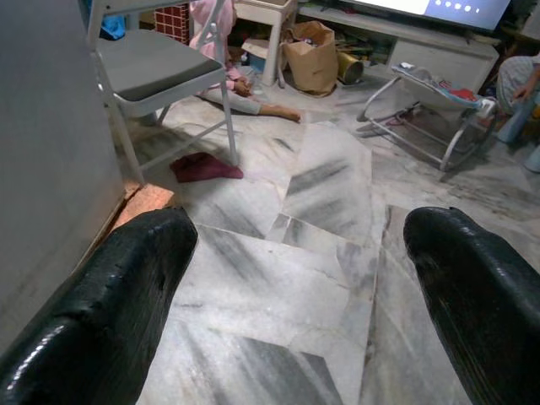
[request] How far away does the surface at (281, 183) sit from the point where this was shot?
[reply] 128.4 cm
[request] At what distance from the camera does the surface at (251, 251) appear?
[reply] 104.3 cm
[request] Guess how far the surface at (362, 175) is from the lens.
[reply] 138.8 cm
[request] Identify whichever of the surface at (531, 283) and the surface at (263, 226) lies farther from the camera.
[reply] the surface at (263, 226)
